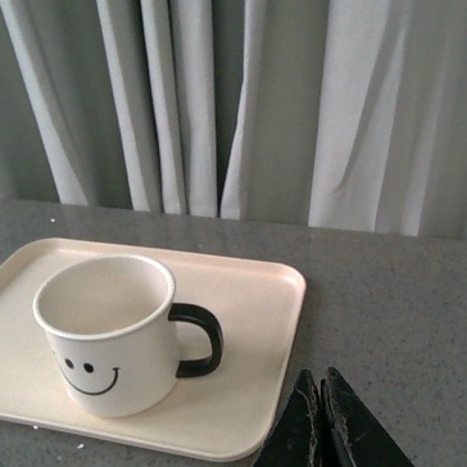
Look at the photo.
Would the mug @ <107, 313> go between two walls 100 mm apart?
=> Yes
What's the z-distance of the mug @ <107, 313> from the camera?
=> 0.382 m
